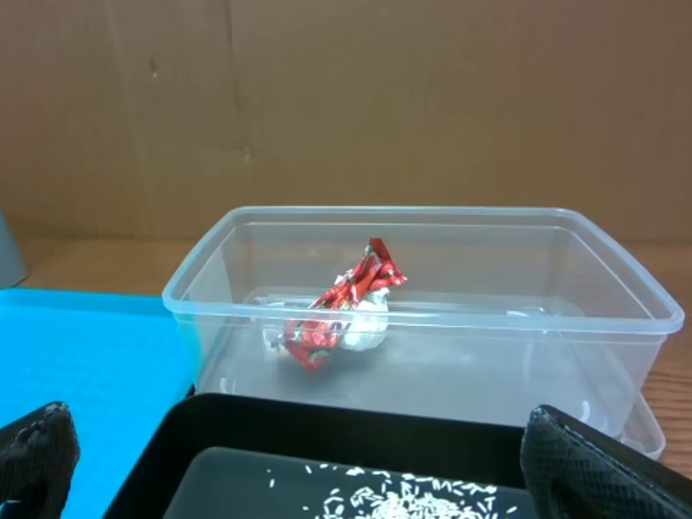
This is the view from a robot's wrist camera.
Pixel 561,299 lies at roughly 44.6 cm from the camera.
Comparing pixel 408,299 and pixel 216,483, the more distant object is pixel 408,299.
In this image, the depth of pixel 211,39 is roughly 52.8 cm.
The Euclidean distance from pixel 614,98 to pixel 216,483 measures 55.6 cm.
Of pixel 81,237 and pixel 614,98, the one with the larger depth is pixel 81,237.
